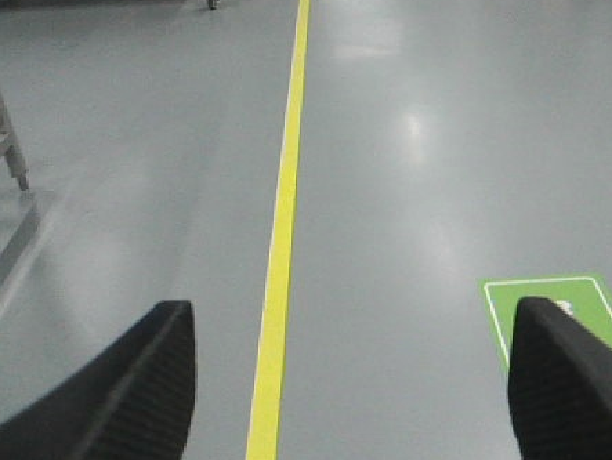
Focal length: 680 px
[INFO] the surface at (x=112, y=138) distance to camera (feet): 8.0
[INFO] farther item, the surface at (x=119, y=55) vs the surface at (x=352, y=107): surface at (x=119, y=55)
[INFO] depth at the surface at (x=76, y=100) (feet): 9.0
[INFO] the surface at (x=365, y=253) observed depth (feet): 5.8
